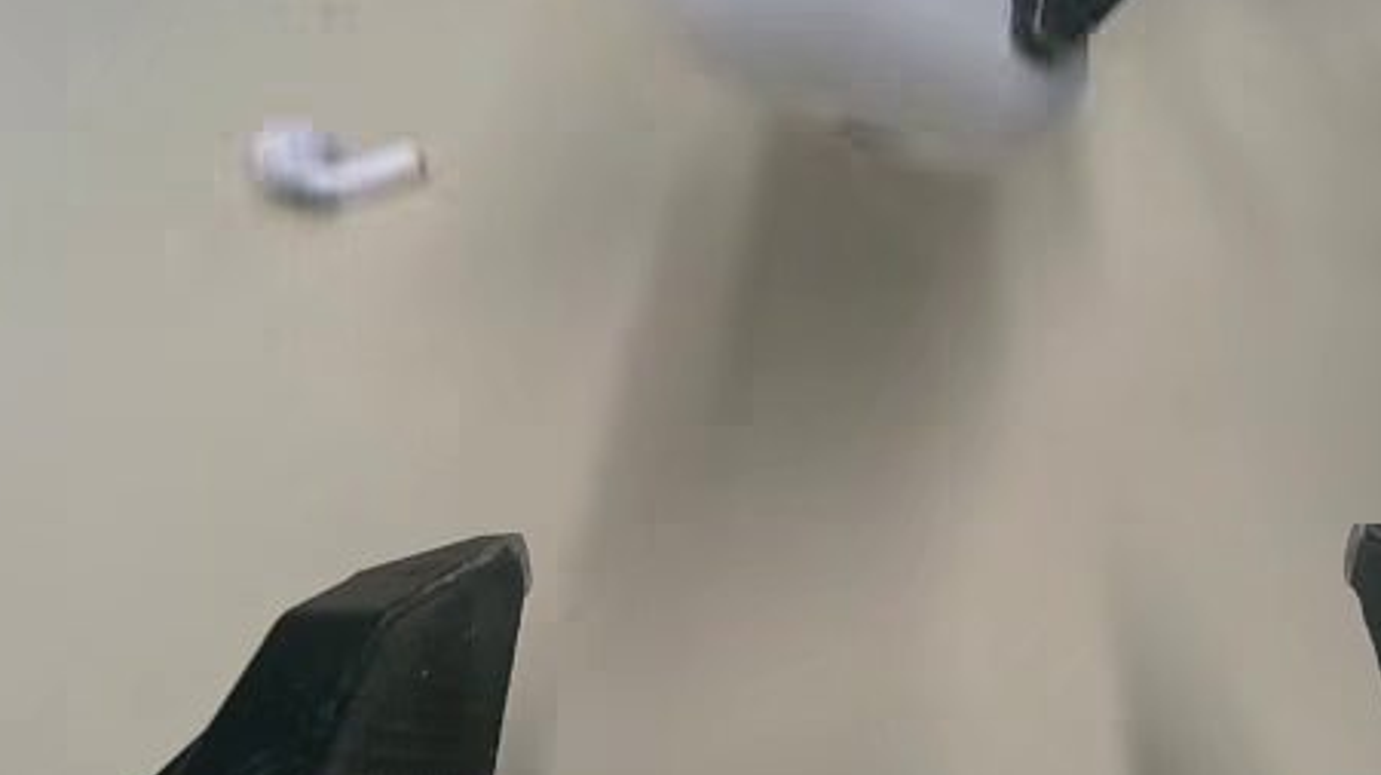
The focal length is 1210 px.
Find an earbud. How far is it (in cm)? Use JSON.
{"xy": [304, 166], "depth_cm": 22.8}
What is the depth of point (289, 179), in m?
0.23
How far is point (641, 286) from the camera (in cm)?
21.6
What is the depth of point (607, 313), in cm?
21.1
